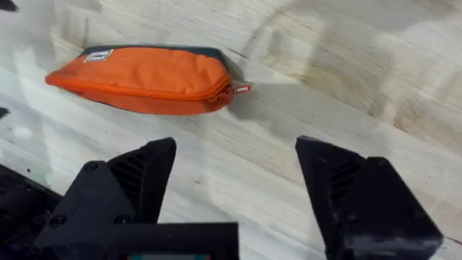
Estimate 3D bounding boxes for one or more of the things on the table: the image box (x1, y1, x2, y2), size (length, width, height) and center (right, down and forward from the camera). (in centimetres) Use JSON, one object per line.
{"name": "orange pencil case", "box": [45, 46, 250, 115], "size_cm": [22.0, 7.9, 9.6], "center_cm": [-9.6, -6.1, 32.7]}

